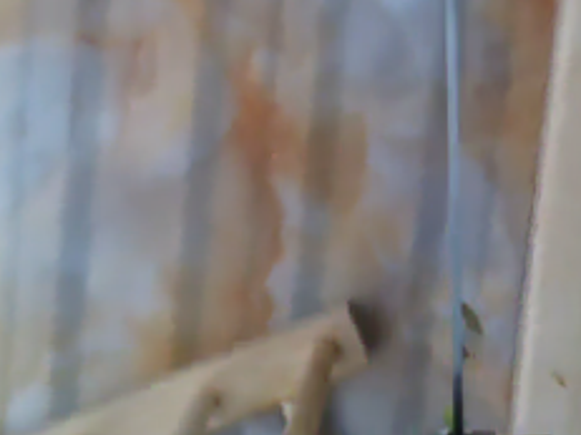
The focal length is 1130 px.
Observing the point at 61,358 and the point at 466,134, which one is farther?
the point at 61,358

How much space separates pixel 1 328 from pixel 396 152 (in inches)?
5.82

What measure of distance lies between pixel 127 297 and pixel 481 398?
12.9 centimetres

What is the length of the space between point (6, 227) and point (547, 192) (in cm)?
18.3

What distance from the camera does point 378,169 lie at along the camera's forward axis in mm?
393

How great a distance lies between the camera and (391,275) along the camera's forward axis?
15.76 inches

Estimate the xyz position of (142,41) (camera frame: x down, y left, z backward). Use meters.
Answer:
(-0.059, 0.049, -0.390)

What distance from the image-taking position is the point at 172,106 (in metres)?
0.394

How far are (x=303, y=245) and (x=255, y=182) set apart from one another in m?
0.027

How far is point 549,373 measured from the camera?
383mm

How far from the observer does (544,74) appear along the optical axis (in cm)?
38.1

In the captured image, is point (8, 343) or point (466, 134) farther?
point (8, 343)

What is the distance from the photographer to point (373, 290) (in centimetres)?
40.2

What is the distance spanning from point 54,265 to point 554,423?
0.180 meters

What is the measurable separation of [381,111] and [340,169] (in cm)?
2.4

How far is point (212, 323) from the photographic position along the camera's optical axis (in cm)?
40.9

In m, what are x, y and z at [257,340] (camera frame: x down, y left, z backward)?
(0.043, 0.011, -0.408)

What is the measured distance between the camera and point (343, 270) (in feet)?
1.317

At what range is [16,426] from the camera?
42.1 cm

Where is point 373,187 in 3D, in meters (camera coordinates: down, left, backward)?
(-0.010, -0.028, -0.394)
